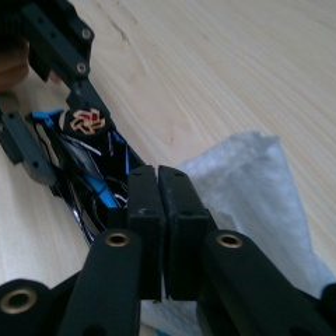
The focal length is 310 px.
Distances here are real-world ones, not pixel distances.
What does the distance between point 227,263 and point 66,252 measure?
0.424ft

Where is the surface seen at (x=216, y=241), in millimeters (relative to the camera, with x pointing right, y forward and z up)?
(11, 71, -17)

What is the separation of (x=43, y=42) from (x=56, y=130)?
0.058 metres

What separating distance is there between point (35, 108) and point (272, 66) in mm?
224

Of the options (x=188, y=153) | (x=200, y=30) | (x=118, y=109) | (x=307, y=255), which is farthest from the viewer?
(x=200, y=30)

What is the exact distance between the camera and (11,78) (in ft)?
0.662

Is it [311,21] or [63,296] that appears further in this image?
[311,21]

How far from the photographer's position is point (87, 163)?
0.458 ft

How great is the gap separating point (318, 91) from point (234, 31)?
11.5 cm

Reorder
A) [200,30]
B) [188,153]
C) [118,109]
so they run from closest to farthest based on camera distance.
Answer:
1. [188,153]
2. [118,109]
3. [200,30]

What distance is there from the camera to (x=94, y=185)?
0.134 m

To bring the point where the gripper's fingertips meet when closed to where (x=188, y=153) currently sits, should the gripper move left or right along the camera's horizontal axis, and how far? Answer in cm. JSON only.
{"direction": "right", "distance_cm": 2.1}

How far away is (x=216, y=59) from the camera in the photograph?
308 millimetres

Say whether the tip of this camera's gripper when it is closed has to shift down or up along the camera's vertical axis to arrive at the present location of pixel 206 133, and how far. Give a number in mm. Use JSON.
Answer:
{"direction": "up", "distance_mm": 33}

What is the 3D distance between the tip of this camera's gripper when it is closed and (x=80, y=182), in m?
0.045

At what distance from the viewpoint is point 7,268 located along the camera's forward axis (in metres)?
0.157

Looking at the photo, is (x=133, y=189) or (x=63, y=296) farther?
(x=133, y=189)

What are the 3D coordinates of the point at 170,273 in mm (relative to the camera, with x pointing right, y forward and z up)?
(0, 77, -27)

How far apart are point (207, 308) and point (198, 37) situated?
1.020 feet

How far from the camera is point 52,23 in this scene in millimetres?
172

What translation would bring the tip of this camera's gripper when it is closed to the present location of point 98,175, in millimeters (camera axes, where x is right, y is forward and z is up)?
(-25, 25, 3)

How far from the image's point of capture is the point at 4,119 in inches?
5.52

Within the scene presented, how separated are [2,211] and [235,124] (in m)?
0.184

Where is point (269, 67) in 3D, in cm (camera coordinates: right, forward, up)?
(9.5, 30.7, 9.6)

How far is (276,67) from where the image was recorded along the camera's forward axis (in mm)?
308

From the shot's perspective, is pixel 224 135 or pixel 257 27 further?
pixel 257 27

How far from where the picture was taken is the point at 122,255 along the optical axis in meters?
0.063
